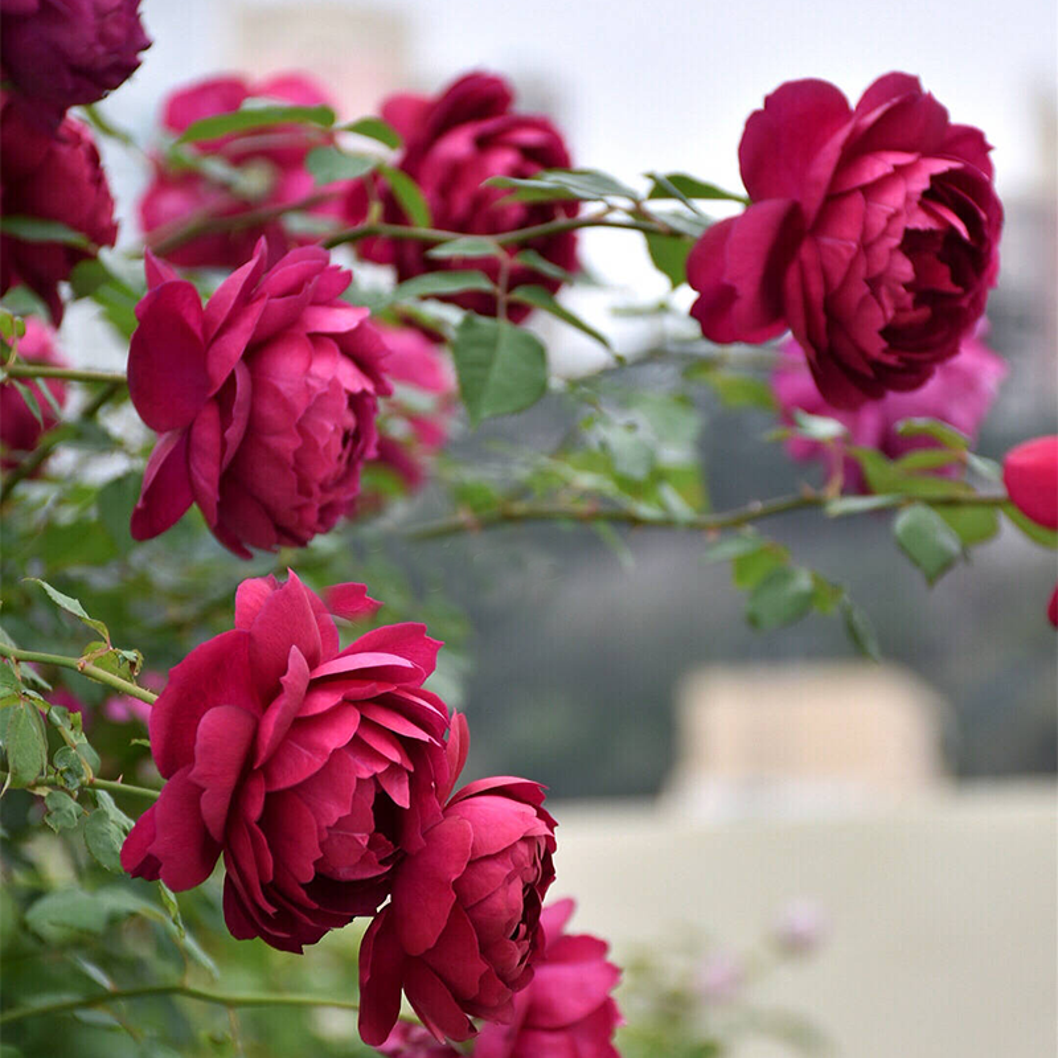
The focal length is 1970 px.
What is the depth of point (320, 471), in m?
0.437
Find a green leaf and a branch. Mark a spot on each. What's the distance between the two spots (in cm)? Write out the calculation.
Green leaf: at (255, 121), depth ≈ 54.4 cm
Branch: at (687, 524), depth ≈ 59.7 cm
Gap in the image plane ≈ 16.6 cm
Depth gap = 59.7 − 54.4 = 5.3 cm
Total distance = √(gap in the image plane² + depth gap²) = √(16.6² + 5.3²) = 17.4 cm
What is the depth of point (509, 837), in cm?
39.2
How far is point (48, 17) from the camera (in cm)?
44.6
